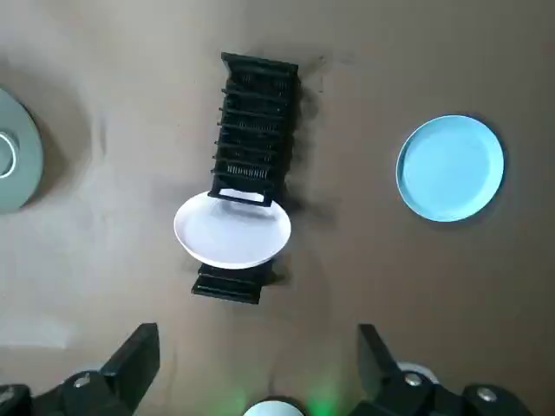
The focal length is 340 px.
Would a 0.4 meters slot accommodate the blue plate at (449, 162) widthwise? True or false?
True.
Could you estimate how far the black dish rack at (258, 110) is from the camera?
0.559 meters.
